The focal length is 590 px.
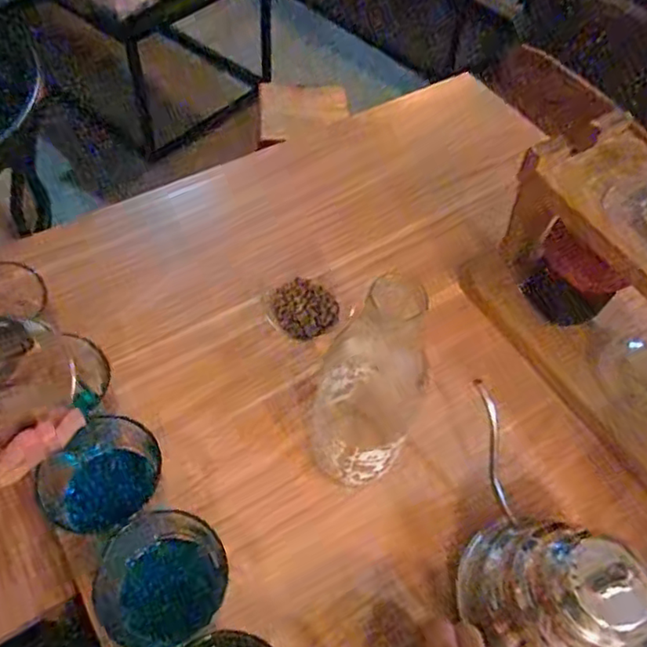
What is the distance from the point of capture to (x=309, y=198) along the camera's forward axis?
742 millimetres

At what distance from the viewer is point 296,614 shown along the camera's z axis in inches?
20.31

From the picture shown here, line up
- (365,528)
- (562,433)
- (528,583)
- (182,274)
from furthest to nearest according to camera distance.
1. (182,274)
2. (562,433)
3. (365,528)
4. (528,583)

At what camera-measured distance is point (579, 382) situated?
0.629m

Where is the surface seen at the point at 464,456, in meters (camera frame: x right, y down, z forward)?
(0.140, 0.132, 0.593)

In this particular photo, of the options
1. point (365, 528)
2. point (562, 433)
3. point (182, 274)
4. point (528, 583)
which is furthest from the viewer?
point (182, 274)

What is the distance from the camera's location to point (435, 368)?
0.662 m

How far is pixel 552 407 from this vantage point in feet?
2.079

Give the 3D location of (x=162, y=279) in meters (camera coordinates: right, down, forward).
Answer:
(-0.192, -0.053, 0.695)

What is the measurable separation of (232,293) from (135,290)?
4.51 inches

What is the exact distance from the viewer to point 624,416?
0.602m

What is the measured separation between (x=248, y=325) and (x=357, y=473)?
8.71 inches

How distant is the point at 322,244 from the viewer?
718 millimetres

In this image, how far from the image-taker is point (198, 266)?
0.706 metres

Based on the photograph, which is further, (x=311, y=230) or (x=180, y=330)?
(x=311, y=230)

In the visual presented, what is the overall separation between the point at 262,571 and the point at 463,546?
0.183 m

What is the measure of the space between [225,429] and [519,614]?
307mm

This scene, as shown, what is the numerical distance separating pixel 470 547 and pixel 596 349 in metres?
0.250

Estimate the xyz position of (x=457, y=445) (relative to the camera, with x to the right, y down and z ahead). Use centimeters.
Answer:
(13.5, 12.2, 60.0)

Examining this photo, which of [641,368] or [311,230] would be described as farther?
[311,230]

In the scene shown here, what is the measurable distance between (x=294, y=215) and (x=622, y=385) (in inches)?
16.30

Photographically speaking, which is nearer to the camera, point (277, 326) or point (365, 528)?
point (365, 528)

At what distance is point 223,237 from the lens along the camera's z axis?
726 mm
